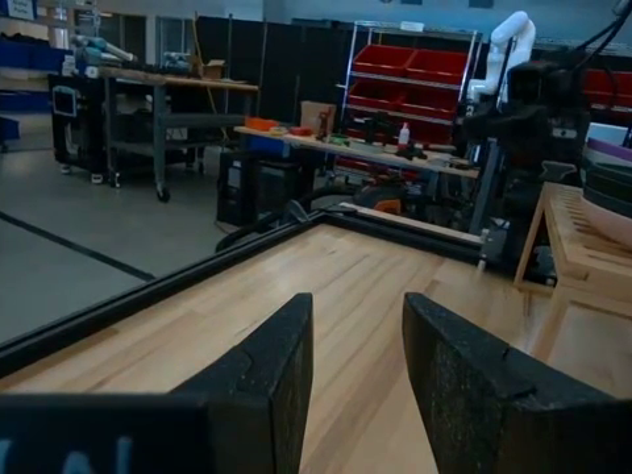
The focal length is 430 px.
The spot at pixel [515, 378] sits 63 millimetres from the camera.
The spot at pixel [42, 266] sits 2330 millimetres from the camera.
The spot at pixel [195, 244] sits 2913 millimetres from the camera.
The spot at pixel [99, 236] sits 2817 millimetres from the camera.
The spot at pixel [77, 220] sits 3016 millimetres from the camera.
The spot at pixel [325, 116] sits 3342 millimetres from the camera.
